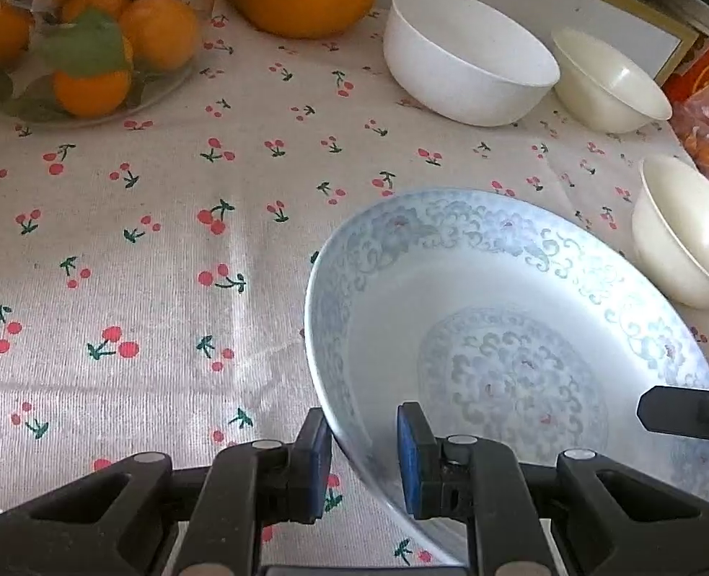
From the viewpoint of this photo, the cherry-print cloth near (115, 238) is 18.5 centimeters away.
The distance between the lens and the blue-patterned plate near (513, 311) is 21.2 centimeters.
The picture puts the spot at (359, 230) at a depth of 18.6 centimeters.
